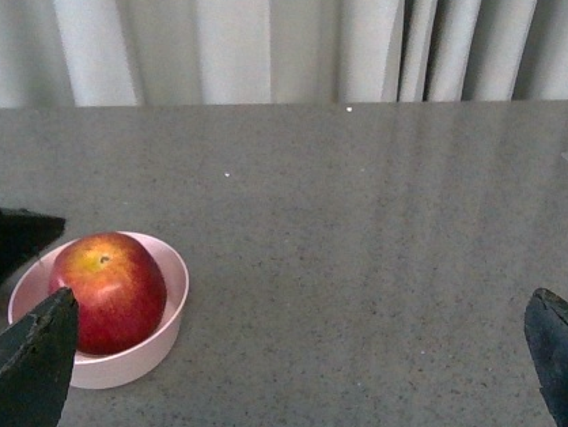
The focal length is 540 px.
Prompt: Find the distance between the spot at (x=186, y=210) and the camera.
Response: 52.5 cm

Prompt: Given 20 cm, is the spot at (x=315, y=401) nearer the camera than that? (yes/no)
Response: no

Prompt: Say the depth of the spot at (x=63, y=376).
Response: 9.3 cm

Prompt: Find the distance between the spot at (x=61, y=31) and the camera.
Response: 66.4 cm

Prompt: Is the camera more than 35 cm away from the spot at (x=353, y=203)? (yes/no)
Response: yes

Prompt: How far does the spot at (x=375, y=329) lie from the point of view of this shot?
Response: 40.3 cm

